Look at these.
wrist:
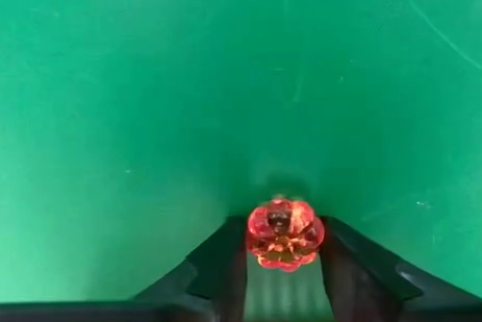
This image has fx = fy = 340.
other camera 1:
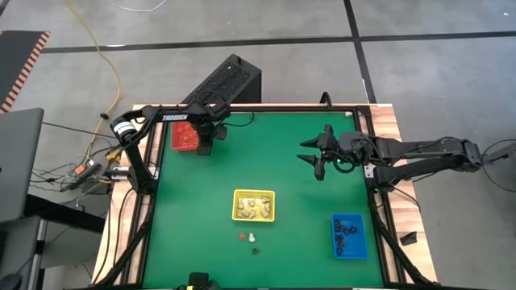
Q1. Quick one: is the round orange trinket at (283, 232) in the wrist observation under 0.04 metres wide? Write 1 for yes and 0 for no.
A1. 1

